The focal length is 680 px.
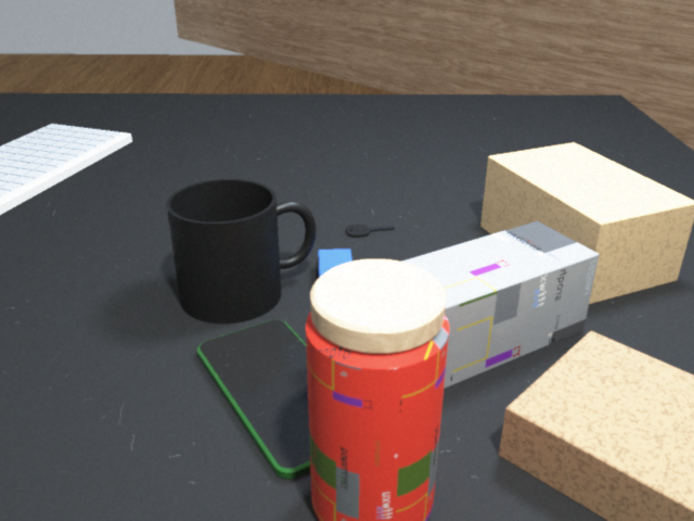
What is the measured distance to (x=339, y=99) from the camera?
114.0cm

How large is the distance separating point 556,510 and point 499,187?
35.8cm

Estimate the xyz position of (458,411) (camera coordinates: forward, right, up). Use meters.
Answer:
(0.473, 0.078, -0.106)

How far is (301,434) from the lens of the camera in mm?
443

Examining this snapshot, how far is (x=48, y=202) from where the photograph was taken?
0.78m

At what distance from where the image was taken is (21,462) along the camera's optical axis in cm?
43.4

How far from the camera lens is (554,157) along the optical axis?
681 mm

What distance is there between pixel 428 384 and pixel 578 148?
1.528 ft

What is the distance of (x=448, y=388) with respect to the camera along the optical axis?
495mm

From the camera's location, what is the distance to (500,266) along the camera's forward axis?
504 mm

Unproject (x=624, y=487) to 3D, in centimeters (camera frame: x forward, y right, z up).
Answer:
(37.4, 15.5, -12.7)

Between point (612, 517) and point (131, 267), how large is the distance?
0.47 metres

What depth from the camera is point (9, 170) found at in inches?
31.99

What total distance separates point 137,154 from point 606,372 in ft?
2.24

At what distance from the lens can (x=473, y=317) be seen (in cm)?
47.5

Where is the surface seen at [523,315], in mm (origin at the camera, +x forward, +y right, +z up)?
(505, 133, -41)

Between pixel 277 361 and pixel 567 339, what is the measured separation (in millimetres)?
236
